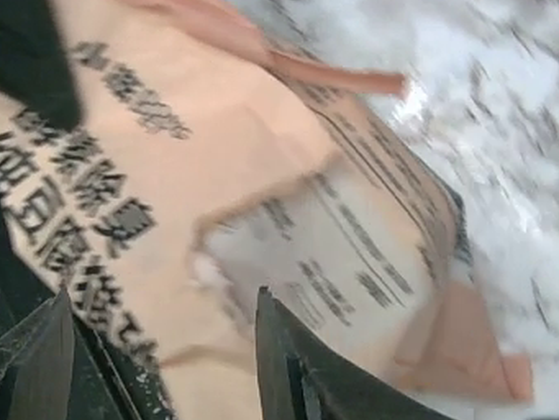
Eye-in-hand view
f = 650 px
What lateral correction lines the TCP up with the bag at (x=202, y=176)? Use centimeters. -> right 1.2 centimeters
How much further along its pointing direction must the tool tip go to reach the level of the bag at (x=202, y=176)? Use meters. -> 0.097 meters
